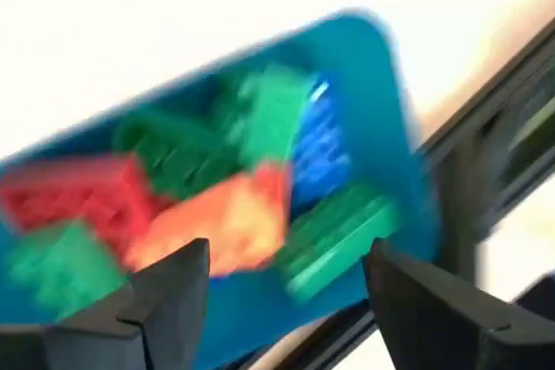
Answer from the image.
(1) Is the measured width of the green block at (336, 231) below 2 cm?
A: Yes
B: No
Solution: B
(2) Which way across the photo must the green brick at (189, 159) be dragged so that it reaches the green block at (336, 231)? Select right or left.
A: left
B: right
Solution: B
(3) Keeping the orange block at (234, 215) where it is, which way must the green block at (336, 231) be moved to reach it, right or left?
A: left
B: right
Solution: A
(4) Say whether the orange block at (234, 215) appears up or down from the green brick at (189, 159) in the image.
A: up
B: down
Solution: B
